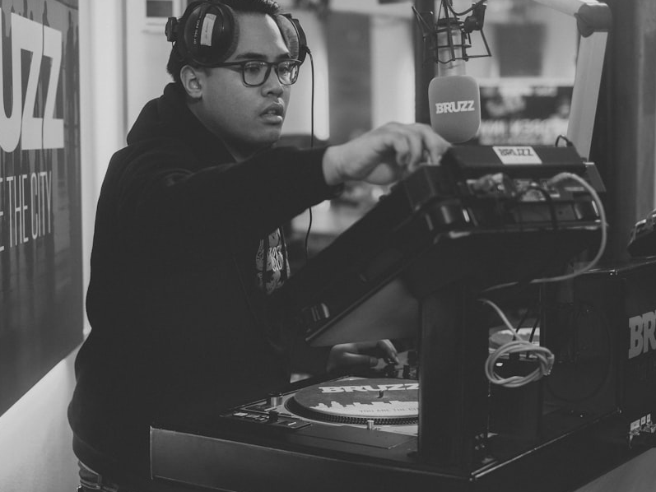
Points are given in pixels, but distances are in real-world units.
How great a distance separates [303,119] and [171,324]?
22.6 ft

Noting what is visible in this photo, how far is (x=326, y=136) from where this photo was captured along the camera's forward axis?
7798 millimetres

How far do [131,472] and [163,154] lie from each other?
1.67ft

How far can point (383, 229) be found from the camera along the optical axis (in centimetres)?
94

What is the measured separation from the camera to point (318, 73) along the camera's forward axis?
786 centimetres

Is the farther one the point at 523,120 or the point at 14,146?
the point at 523,120

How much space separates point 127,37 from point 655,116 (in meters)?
2.53

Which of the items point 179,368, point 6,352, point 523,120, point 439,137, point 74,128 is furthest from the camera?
point 523,120

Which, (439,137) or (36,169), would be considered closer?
(439,137)

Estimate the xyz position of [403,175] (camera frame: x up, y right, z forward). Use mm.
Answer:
(70, 75, 915)

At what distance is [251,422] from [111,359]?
359mm

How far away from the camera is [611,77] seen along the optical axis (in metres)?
4.64

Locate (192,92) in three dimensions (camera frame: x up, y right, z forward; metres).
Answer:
(0.26, -0.23, 1.54)

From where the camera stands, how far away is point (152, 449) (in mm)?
1228

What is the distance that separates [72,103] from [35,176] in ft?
1.62

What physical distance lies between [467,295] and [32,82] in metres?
1.57

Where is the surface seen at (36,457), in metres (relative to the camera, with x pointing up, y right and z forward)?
(-0.55, -0.76, 2.39)

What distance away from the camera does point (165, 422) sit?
4.04 ft

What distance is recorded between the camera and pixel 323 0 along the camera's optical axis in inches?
322

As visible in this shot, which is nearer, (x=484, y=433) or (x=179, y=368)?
(x=484, y=433)

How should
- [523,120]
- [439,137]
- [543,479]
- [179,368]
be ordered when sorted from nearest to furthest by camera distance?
[439,137] < [543,479] < [179,368] < [523,120]

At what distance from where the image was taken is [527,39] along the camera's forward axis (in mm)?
6689

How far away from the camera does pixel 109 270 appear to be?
4.69ft
